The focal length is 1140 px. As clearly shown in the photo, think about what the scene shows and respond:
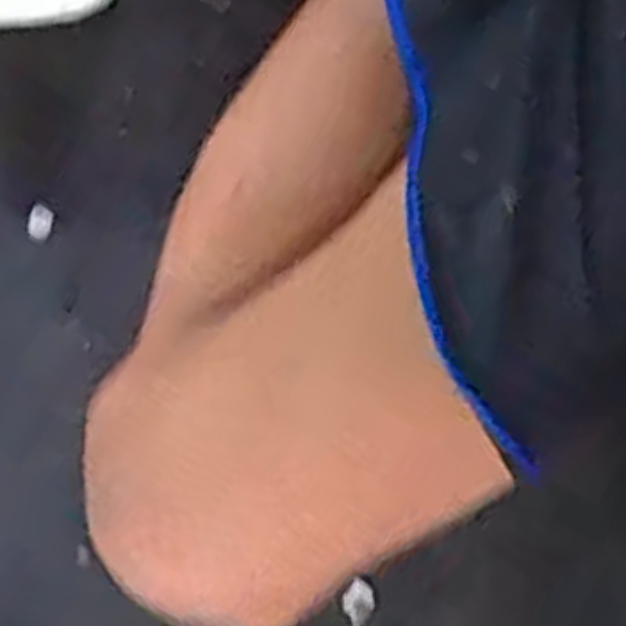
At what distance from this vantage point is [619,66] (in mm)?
425

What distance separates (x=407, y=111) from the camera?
18.05 inches

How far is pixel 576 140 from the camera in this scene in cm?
42.6

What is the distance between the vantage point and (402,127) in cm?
45.8

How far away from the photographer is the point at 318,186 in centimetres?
45.7

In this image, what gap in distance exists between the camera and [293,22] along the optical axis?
1.583 feet

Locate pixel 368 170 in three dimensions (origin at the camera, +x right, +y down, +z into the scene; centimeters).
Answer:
(2.2, -5.8, 45.7)

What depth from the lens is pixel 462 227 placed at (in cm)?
42.6

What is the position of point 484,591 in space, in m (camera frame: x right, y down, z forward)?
(0.077, 0.124, 0.544)

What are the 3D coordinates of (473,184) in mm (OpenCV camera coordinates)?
(60, -49, 428)

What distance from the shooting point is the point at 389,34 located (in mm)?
461

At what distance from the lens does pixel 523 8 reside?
433 mm
